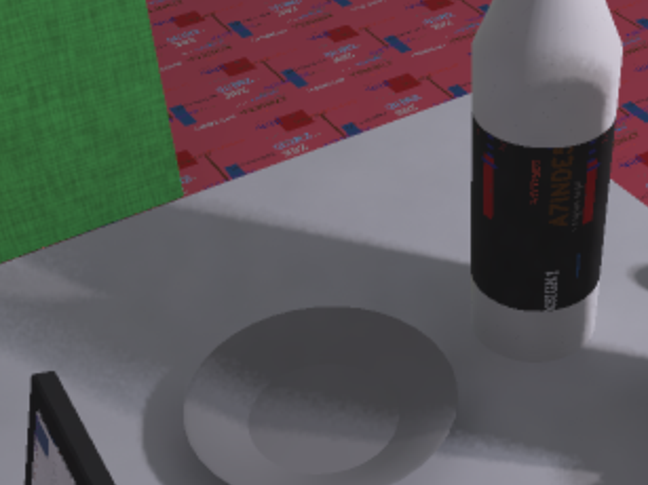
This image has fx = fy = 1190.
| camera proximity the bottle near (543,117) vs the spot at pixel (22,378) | The bottle near (543,117) |
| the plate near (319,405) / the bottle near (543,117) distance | 0.207m |
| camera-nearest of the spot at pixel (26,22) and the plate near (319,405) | The plate near (319,405) |
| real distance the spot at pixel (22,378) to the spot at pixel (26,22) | 1.160m |
